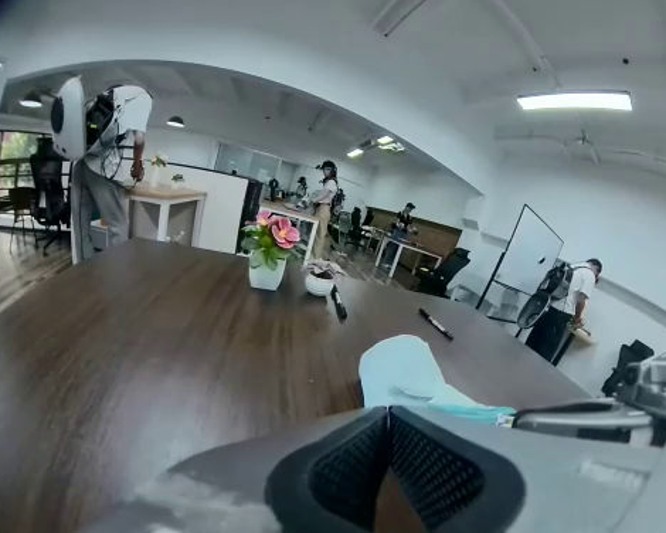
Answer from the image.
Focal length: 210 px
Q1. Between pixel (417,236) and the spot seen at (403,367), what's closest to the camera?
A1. The spot seen at (403,367)

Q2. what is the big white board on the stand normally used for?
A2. it's normally used for writing or drawing on with markers.

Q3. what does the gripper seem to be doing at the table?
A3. it seems to be handling or wiping with a light blue cloth on the table.

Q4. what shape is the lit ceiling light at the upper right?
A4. it's a long rectangle.

